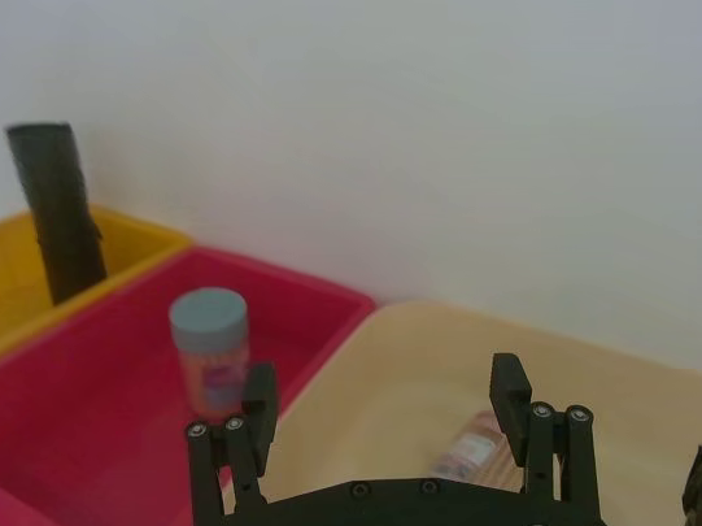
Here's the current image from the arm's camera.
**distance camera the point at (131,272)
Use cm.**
40.4

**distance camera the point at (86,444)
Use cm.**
33.6

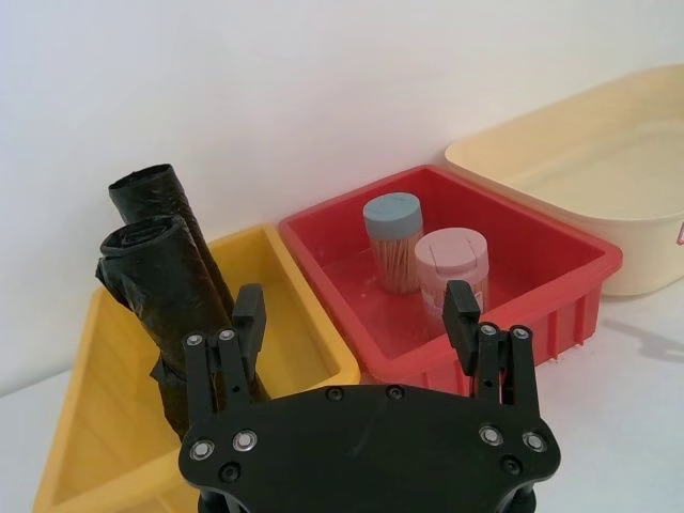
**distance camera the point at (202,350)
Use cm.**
14.9

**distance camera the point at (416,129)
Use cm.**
46.2

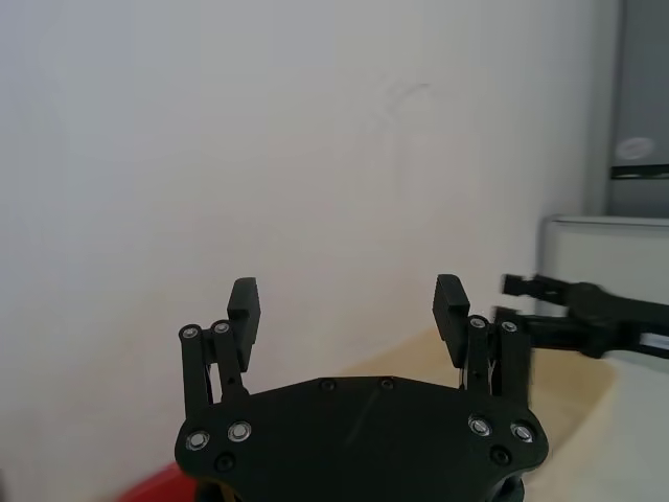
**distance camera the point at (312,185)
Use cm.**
44.1

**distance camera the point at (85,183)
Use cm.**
30.7

